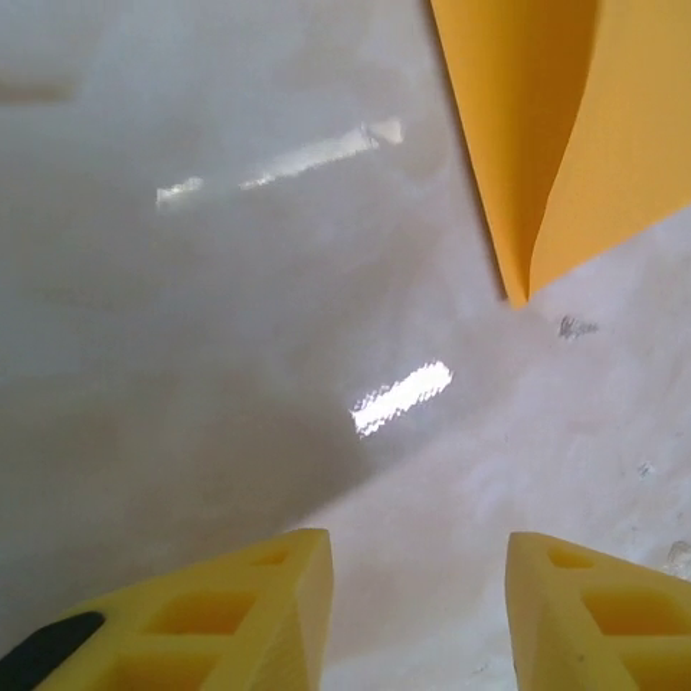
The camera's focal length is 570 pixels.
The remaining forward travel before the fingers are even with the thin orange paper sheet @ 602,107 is 0.064 m.
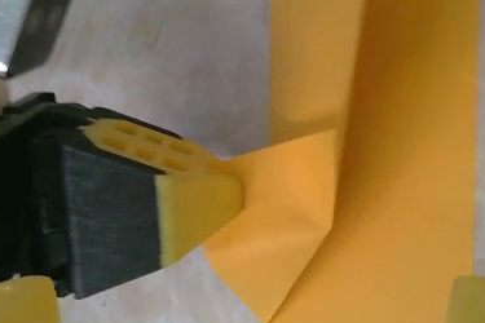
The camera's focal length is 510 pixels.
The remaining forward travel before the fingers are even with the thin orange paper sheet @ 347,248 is 0.092 m.
